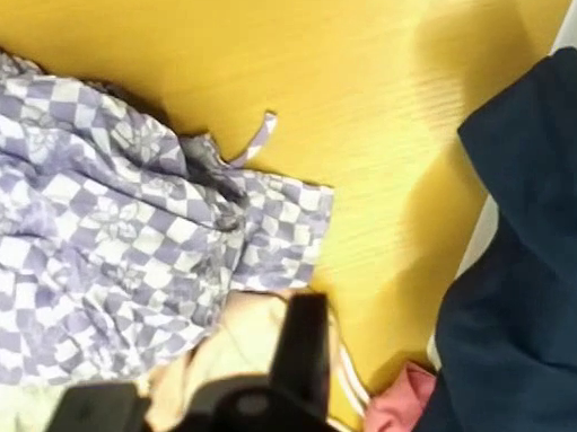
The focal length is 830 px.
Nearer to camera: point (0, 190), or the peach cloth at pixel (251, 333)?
point (0, 190)
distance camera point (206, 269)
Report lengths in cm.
56.6 centimeters
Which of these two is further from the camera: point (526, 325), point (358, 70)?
point (358, 70)
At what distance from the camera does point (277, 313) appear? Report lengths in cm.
62.3 centimeters
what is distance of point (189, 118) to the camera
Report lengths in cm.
58.3 centimeters
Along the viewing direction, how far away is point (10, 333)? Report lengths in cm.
54.7 centimeters
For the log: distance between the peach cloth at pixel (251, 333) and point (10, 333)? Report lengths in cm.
16.5 centimeters
